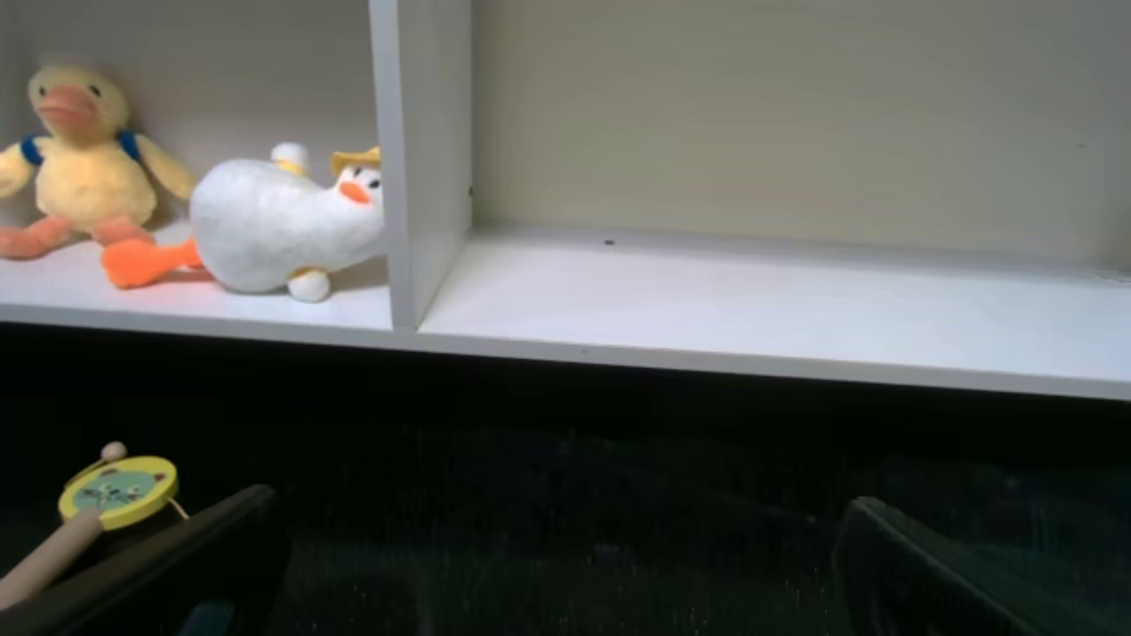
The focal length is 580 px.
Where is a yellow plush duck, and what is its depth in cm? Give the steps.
Position in the image: (96, 196)
Edge pixels: (98, 75), (98, 241)
Apparent span = 241 - 75 = 166 px
Physical span ~ 11.3 cm
Depth = focal length * physical span / apparent span = 580 * 11.3 / 166 = 39.5 cm
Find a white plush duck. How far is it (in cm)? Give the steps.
Position in the image: (285, 230)
Edge pixels: (240, 290), (248, 159)
Apparent span = sqrt((248 - 240)**2 + (290 - 159)**2) = 131 px
Physical span ~ 7.4 cm
Depth = focal length * physical span / apparent span = 580 * 7.4 / 131 = 32.8 cm
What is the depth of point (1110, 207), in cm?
45.7
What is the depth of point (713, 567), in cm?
29.8
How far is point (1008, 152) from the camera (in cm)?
44.1
